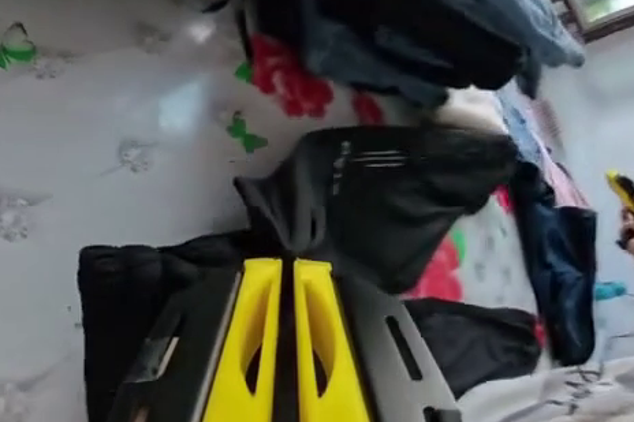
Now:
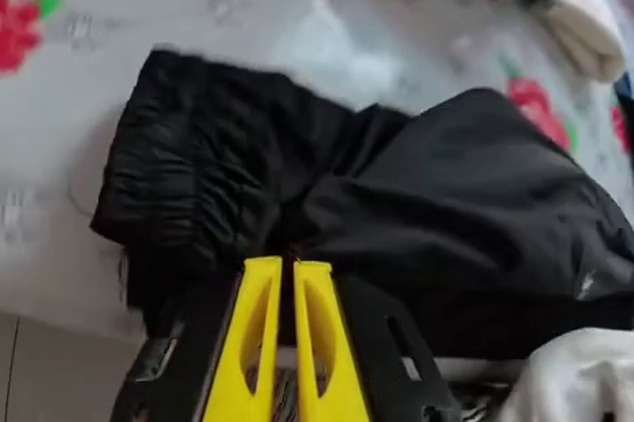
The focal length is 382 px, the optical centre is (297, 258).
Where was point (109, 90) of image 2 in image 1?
out of view
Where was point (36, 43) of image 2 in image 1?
out of view
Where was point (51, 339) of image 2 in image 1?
out of view
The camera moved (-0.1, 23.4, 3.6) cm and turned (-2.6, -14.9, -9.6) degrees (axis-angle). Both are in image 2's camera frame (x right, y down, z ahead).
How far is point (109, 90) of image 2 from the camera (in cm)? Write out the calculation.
Same point in image 1: out of view, so can't triangulate
Estimated depth ≈ 24.1 cm
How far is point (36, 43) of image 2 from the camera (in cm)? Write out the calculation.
Same point in image 1: out of view, so can't triangulate
Estimated depth ≈ 21.6 cm
